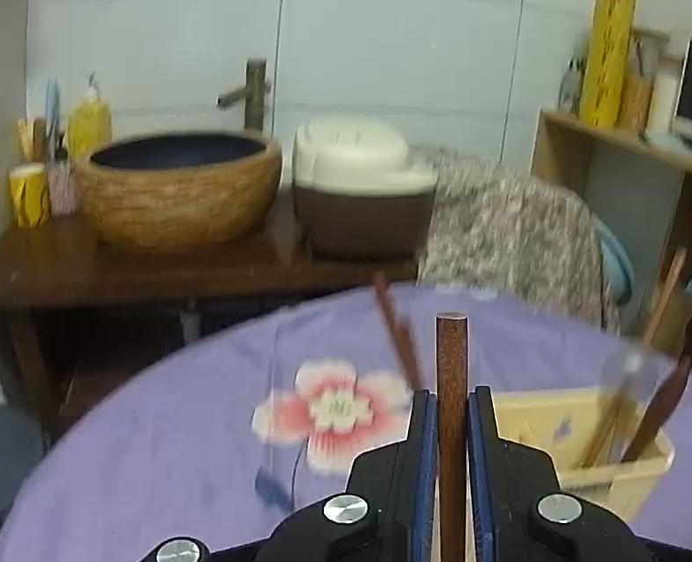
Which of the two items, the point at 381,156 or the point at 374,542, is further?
the point at 381,156

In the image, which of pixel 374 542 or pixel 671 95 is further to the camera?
pixel 671 95

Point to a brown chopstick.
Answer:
(449, 470)

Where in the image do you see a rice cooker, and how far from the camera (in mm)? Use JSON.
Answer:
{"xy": [364, 196], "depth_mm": 785}

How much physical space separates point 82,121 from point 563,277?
1022mm

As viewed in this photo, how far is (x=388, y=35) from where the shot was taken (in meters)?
1.161

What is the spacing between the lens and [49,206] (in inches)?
39.41

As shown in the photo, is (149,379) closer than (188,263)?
Yes

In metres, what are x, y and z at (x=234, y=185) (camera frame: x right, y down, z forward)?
(-0.176, -0.146, 0.827)

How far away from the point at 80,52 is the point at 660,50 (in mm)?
1304

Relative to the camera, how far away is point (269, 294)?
844mm

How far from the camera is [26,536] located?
0.353 meters

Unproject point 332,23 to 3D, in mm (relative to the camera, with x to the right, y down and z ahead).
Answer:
(-49, -571, 1122)

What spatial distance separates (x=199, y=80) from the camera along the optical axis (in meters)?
1.113

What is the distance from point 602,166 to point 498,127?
325 millimetres

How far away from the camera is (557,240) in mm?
932

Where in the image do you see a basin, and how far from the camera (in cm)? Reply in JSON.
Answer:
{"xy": [182, 187], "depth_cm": 78.4}

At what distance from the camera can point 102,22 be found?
1.004 m

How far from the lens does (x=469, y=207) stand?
0.932 m

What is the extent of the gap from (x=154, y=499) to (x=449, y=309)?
0.430 m

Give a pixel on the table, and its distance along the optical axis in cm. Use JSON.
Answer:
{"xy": [169, 470], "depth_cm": 44.0}
